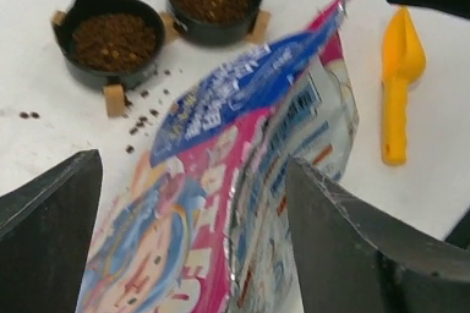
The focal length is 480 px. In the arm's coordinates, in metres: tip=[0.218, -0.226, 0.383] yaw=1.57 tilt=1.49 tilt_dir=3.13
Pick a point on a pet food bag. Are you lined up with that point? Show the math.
Pet food bag: pixel (189, 274)
Going straight down, the gripper lands at: (170, 268)
Offset right in the image ≈ 0.008 m
Offset up in the image ≈ -0.006 m
Image right, in the arm's axes = (cos(yaw), sin(yaw)) = (cos(1.57), sin(1.57)) = (0.001, 1.000)
Image up, in the arm's axes = (-sin(yaw), cos(yaw)) = (-1.000, 0.001)
Move = offset right × image right + offset up × image up = 0.008 × (0.001, 1.000) + (-0.006) × (-1.000, 0.001) = (0.006, 0.008) m
New position = tip + move = (0.218, -0.226) + (0.006, 0.008) = (0.224, -0.218) m
Length of the move = √(0.006² + 0.008²) = 0.010 m
Lined up (within 0.02 m)? 0.010 < 0.02, so yes
